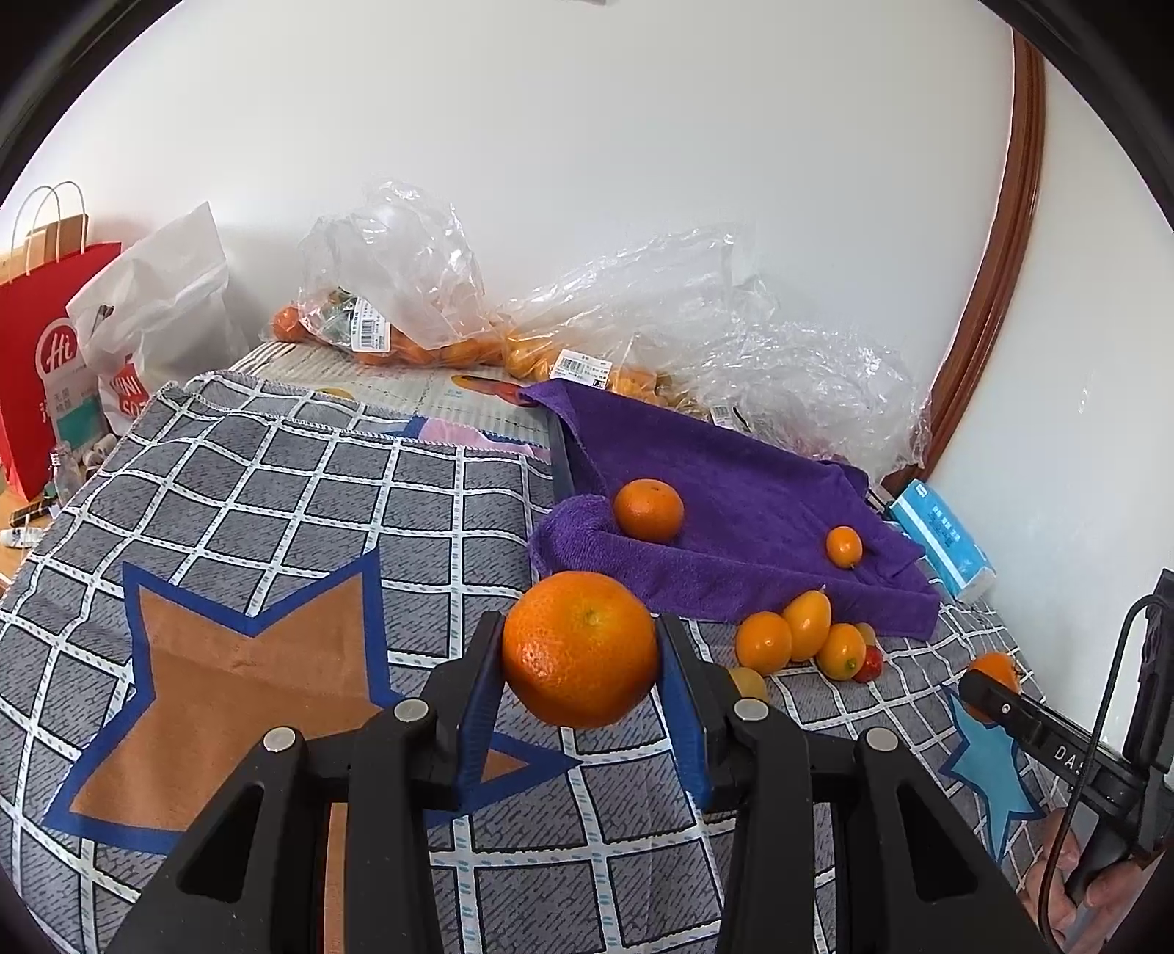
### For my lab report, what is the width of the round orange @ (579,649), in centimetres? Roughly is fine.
4 cm

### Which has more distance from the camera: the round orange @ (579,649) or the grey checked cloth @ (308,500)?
The grey checked cloth

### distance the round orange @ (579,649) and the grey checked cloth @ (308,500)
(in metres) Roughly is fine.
0.18 m

